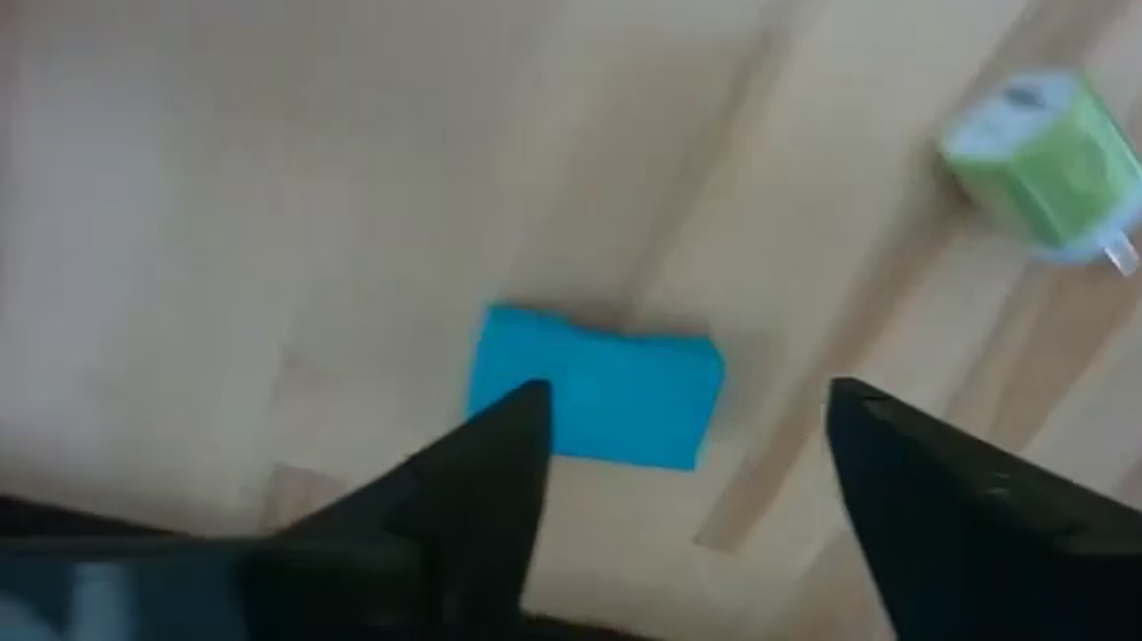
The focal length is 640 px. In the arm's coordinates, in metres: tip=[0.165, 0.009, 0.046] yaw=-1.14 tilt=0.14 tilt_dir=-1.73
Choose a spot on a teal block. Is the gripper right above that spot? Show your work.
Teal block: pixel (596, 387)
Going straight down, the gripper lands at: (647, 263)
Error right in the image ≈ -0.016 m
Error up in the image ≈ -0.027 m
Image right, in the arm's axes = (cos(yaw), sin(yaw)) = (cos(-1.14), sin(-1.14)) = (0.418, -0.909)
Image up, in the arm's axes = (-sin(yaw), cos(yaw)) = (0.909, 0.418)
Move = error right × image right + error up × image up = -0.016 × (0.418, -0.909) + (-0.027) × (0.909, 0.418) = (-0.031, 0.003) m
Target = tip + move = (0.165, 0.009) + (-0.031, 0.003) = (0.134, 0.012) m
Length of the move = √((-0.031)² + 0.003²) = 0.031 m
Lined up (within 0.02 m)? 0.031 ≥ 0.02, so no
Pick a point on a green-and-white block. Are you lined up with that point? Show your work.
Green-and-white block: pixel (1046, 160)
Going straight down, the gripper lands at: (647, 263)
Error right in the image ≈ 0.086 m
Error up in the image ≈ 0.031 m
Image right, in the arm's axes = (cos(yaw), sin(yaw)) = (cos(-1.14), sin(-1.14)) = (0.418, -0.909)
Image up, in the arm's axes = (-sin(yaw), cos(yaw)) = (0.909, 0.418)
Move = error right × image right + error up × image up = 0.086 × (0.418, -0.909) + 0.031 × (0.909, 0.418) = (0.064, -0.065) m
Target = tip + move = (0.165, 0.009) + (0.064, -0.065) = (0.229, -0.056) m
Length of the move = √(0.064² + (-0.065)²) = 0.091 m
Lined up (within 0.02 m)? 0.091 ≥ 0.02, so no
